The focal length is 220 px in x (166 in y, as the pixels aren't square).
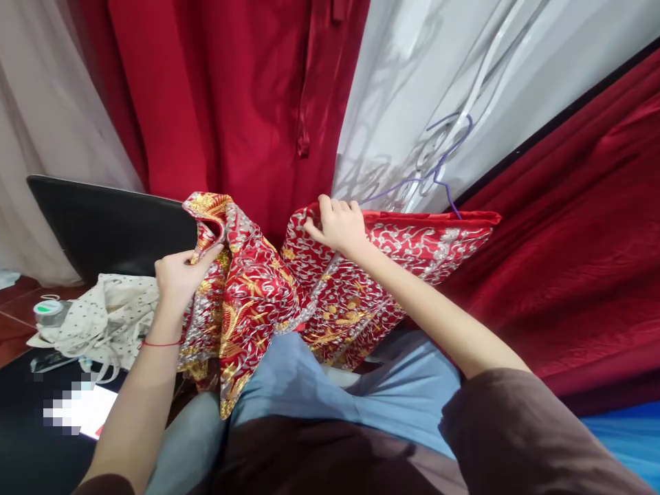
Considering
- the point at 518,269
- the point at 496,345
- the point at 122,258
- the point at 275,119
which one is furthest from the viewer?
the point at 122,258

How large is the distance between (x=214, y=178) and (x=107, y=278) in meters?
0.366

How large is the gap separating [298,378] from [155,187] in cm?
58.2

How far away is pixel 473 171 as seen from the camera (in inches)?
26.23

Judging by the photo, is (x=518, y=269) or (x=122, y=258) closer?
(x=518, y=269)

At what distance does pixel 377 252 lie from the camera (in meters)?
0.342

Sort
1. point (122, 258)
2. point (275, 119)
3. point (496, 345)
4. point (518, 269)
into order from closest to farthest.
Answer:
point (496, 345) → point (275, 119) → point (518, 269) → point (122, 258)

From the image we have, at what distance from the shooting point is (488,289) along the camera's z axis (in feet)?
1.653

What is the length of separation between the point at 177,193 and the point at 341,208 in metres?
0.322

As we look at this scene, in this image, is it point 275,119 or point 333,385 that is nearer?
point 275,119

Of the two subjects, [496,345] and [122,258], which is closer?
[496,345]

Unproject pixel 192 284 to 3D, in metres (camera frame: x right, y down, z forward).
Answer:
(-0.200, 0.070, 0.287)

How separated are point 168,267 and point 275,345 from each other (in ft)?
1.238

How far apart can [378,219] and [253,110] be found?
0.307 meters

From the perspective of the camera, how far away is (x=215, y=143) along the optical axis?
35.8cm

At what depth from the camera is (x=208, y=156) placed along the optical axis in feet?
1.242

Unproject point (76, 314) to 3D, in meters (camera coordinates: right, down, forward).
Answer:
(-0.505, 0.178, 0.363)

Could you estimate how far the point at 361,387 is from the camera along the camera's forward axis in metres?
0.530

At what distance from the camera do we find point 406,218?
0.388 meters

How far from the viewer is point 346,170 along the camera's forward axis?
66.5 cm

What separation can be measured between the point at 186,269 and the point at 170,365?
0.166 meters

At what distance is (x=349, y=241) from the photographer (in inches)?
13.41

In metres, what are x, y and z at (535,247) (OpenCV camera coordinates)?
(0.367, 0.001, 0.455)
